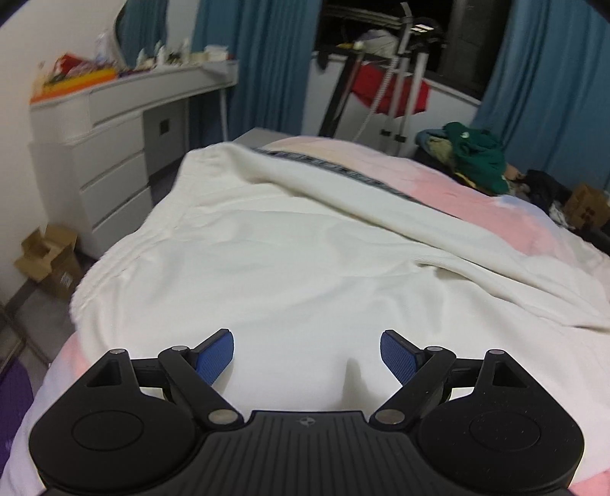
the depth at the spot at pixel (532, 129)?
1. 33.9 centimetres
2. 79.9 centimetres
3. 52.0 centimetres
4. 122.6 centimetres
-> 4
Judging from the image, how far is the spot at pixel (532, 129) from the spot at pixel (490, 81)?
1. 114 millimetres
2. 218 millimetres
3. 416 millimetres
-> 3
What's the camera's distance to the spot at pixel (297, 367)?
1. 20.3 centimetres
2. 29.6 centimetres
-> 1
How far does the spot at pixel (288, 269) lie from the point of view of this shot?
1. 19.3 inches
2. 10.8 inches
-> 2
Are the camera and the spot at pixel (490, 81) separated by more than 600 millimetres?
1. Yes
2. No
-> 1
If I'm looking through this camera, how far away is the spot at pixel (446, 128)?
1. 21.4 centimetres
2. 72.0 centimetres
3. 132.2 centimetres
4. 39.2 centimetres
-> 3
